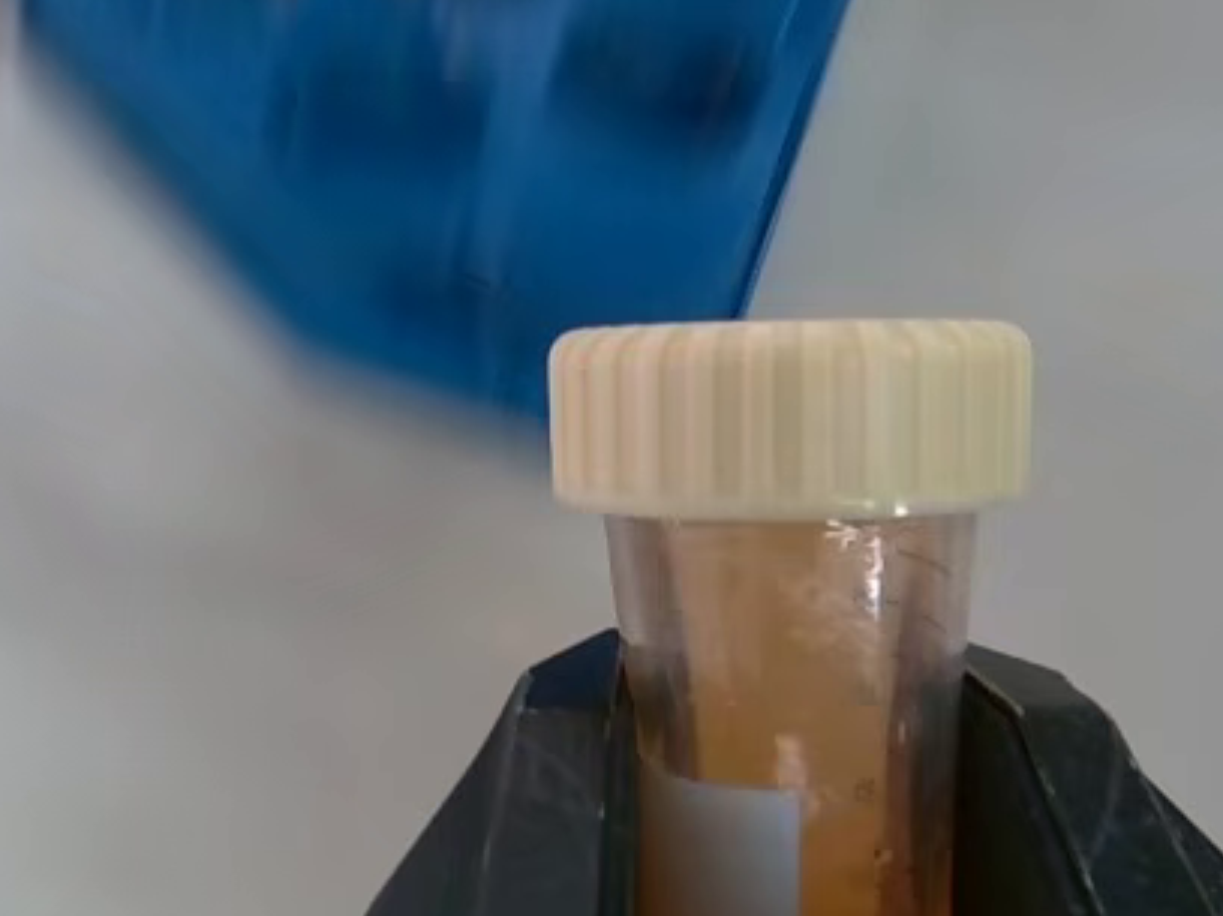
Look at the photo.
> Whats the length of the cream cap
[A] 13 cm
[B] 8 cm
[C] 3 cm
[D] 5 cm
[C]
